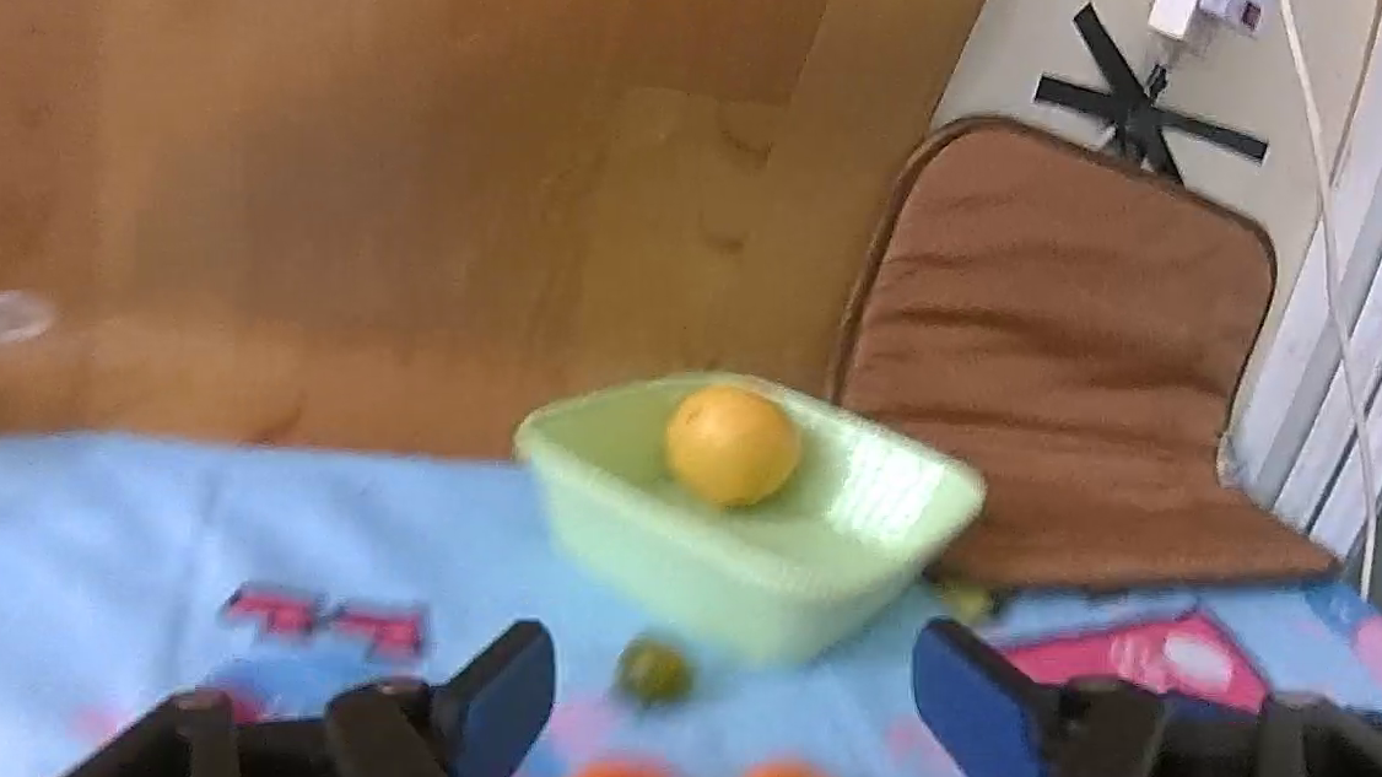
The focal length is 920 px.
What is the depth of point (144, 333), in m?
0.400
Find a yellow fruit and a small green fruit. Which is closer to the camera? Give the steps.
Yellow fruit: at (733, 446), depth: about 43.4 cm
Small green fruit: at (653, 673), depth: about 30.9 cm
Compare the depths: 30.9 < 43.4
Answer: small green fruit
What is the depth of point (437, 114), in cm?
40.3
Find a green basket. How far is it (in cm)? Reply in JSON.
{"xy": [751, 566], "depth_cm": 31.9}
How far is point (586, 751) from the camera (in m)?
0.288
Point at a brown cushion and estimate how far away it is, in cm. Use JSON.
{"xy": [1070, 370], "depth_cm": 60.1}
